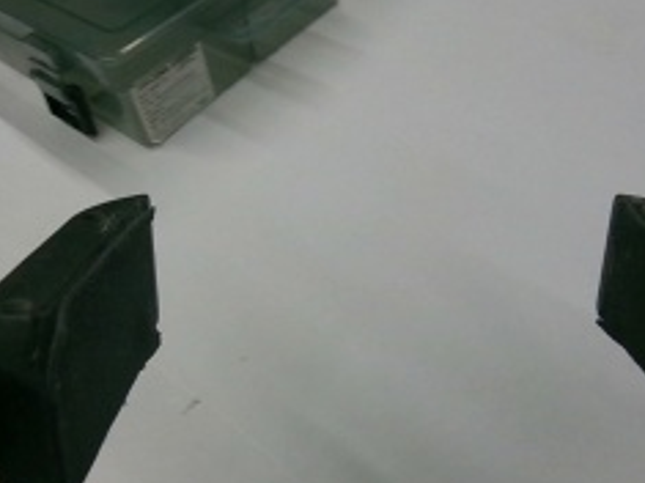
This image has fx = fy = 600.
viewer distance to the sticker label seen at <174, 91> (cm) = 23.2
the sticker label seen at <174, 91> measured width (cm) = 3.4
